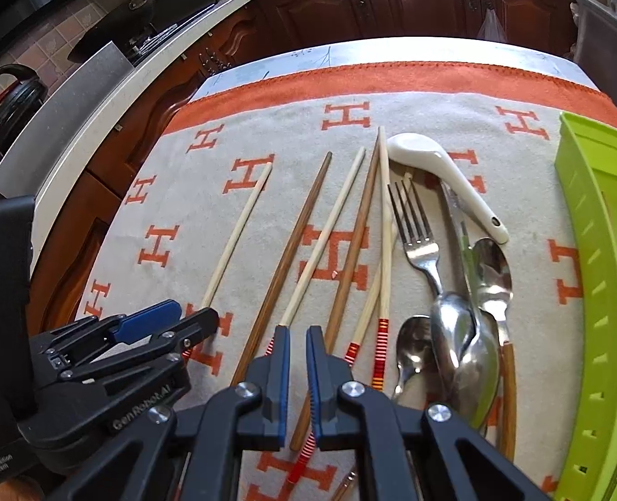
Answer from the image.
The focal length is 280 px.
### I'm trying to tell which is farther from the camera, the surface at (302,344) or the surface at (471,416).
surface at (302,344)

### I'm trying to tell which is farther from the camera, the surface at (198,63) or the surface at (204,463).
surface at (198,63)

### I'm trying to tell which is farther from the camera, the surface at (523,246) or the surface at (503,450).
surface at (523,246)

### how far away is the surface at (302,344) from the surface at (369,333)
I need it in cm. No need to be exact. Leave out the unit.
4

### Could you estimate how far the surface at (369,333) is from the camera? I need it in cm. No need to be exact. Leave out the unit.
15

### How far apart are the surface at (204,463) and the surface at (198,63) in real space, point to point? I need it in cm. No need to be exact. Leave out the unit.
70

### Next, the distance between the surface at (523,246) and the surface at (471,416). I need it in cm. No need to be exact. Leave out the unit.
11

